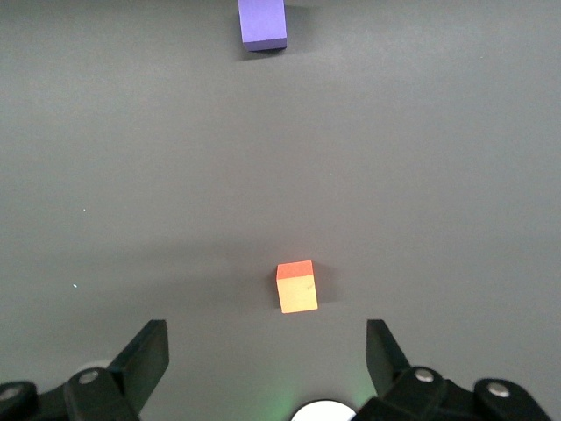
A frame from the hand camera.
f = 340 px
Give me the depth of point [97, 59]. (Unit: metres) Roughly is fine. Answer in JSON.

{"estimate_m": 0.53}

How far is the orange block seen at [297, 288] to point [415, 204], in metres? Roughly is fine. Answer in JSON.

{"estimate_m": 0.24}

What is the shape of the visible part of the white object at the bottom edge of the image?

A rounded dome shape

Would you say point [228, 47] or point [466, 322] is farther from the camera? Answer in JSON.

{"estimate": "point [466, 322]"}

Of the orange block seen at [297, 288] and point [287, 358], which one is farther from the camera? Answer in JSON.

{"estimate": "point [287, 358]"}

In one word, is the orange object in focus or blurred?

Focused

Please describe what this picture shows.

The picture shows a plain grey surface with an orange block near the centre, a purple block at the top edge, a white rounded object at the bottom edge, and two black gripper fingers in the lower corners.

